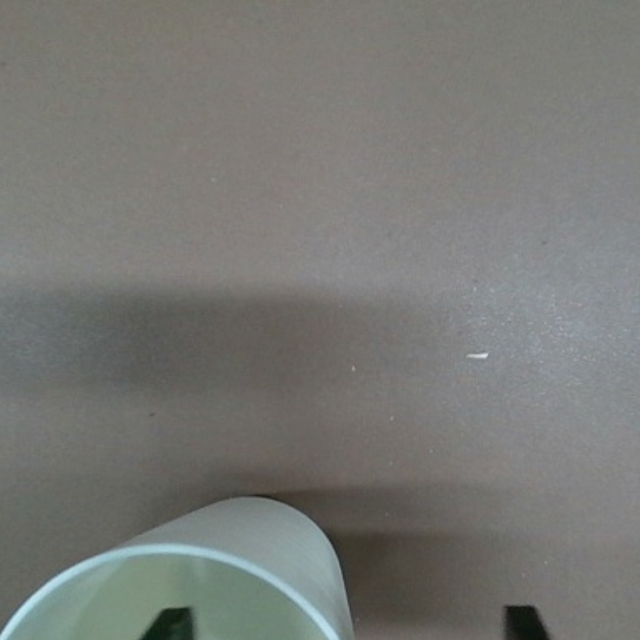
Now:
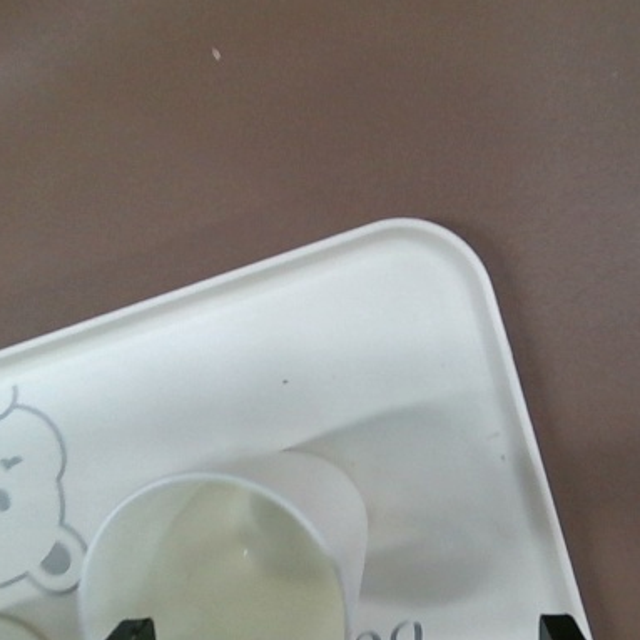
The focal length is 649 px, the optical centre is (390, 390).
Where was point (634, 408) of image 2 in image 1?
out of view
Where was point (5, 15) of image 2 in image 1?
out of view
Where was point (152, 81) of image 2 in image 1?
out of view
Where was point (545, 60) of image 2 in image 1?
out of view
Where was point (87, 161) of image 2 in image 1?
out of view
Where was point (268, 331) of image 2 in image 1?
out of view
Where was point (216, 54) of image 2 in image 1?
out of view
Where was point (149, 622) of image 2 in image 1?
on the gripper
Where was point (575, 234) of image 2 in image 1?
out of view
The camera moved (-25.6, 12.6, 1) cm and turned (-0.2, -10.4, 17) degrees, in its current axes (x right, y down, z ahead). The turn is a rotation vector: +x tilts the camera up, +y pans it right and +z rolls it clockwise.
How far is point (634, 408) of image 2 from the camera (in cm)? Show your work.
Same point in image 1: out of view, so can't triangulate
Estimated depth ≈ 23.4 cm
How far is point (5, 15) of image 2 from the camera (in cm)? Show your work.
Same point in image 1: out of view, so can't triangulate
Estimated depth ≈ 25.5 cm
